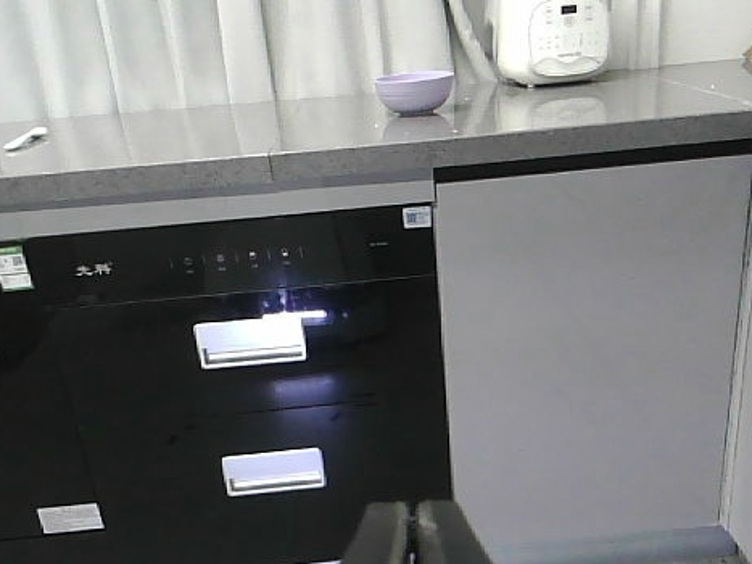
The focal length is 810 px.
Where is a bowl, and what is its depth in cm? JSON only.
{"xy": [421, 92], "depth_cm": 129.2}
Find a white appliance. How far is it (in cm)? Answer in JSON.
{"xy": [549, 41], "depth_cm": 147.6}
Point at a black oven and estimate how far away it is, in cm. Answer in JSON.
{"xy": [206, 395], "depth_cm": 128.8}
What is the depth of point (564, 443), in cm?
135.9
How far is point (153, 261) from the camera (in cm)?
118.8
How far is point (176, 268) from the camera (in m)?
1.194
